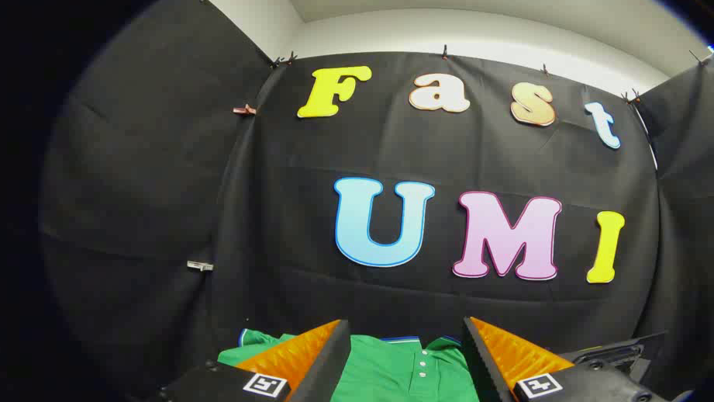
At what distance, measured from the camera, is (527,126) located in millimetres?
772

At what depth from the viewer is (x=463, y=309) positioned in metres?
0.670

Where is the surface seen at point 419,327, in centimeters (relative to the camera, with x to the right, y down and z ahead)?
(18.3, 46.7, 69.1)

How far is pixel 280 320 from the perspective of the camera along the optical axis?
80.7 centimetres

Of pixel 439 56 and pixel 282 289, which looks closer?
pixel 282 289

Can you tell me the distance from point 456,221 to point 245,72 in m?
1.212

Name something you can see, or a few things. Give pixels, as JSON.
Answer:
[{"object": "collar", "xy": [404, 340]}, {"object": "square black-and-white marker tag", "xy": [265, 384]}]

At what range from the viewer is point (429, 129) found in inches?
33.80

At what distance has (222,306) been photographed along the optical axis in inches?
32.57

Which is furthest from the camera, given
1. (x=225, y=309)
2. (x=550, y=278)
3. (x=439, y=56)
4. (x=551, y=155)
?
(x=439, y=56)

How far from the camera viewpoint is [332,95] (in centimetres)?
99.2

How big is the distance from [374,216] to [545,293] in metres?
0.667

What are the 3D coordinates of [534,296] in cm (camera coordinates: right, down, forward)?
(56.9, 36.2, 61.0)

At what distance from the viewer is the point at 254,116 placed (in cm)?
104.8

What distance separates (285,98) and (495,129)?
93.1 cm

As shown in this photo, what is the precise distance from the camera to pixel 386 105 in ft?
3.033

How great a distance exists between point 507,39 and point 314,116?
1161 millimetres
